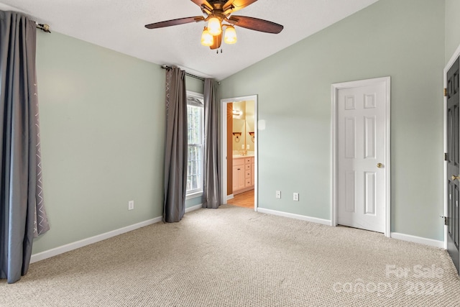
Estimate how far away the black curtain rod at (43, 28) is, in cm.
260.2
